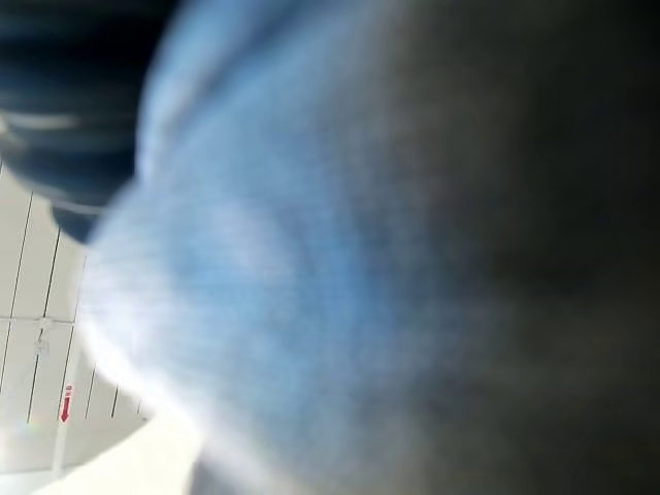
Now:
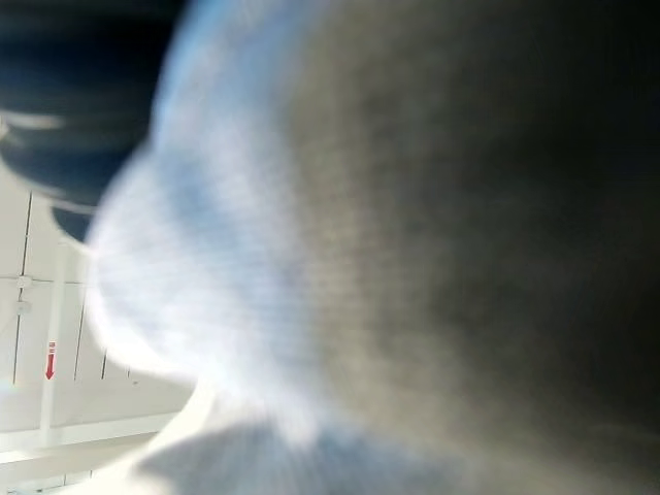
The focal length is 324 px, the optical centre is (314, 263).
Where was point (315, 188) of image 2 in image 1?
out of view
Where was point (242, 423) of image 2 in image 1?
out of view
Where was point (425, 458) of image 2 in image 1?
out of view
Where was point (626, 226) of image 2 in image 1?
out of view
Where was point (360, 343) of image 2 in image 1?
out of view
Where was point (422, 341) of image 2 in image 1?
out of view
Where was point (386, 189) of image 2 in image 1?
out of view
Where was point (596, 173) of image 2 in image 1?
out of view
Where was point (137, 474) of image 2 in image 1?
out of view
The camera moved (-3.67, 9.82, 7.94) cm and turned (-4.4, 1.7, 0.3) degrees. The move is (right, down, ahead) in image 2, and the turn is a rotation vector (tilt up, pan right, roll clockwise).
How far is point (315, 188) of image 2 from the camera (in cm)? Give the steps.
In image 1: out of view, so can't triangulate
Depth by eye ≈ 4.7 cm
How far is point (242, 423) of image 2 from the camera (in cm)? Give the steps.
In image 1: out of view, so can't triangulate
Depth by eye ≈ 6.1 cm
